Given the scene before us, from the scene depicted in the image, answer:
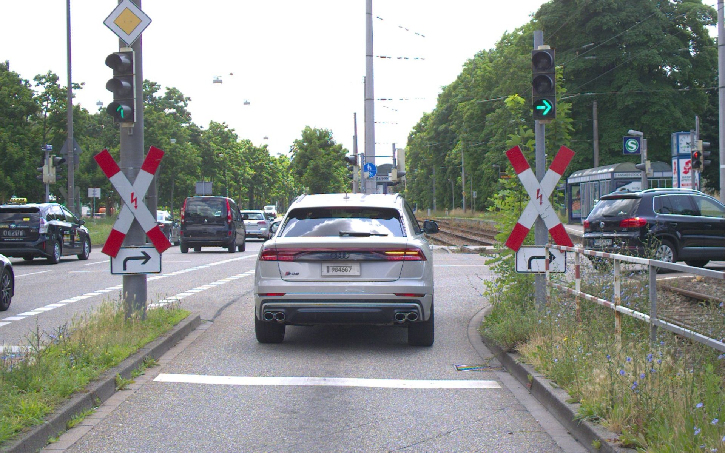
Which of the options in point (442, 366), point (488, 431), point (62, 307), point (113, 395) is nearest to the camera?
point (488, 431)

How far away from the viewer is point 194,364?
12.6 m

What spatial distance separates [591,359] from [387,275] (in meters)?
4.31

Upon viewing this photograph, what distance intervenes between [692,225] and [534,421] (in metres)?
16.5

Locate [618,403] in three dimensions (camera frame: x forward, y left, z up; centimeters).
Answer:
(854, -171, -119)

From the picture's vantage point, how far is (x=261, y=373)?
12.2 meters

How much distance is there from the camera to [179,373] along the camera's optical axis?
11.9 m

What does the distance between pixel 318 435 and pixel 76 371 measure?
8.80ft

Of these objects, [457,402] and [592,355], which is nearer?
[592,355]

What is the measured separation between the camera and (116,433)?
28.6 ft

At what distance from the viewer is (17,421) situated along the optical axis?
8342 mm

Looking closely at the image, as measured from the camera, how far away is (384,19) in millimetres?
50446

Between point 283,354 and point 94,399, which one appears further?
point 283,354

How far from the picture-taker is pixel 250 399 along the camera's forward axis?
10.6 m

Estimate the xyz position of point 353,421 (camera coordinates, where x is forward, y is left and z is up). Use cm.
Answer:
(950, 5, -146)

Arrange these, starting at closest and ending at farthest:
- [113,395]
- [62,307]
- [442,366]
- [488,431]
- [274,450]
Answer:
1. [274,450]
2. [488,431]
3. [113,395]
4. [442,366]
5. [62,307]

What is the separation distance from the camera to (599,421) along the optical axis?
28.3 ft

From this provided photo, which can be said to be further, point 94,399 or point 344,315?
point 344,315

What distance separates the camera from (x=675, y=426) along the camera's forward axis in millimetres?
7276

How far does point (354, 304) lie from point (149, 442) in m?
5.06

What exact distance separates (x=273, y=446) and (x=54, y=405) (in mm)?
1564

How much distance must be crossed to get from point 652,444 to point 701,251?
18637 millimetres

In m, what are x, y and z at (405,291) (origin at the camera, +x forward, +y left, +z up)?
(13.35, -0.47, -0.71)
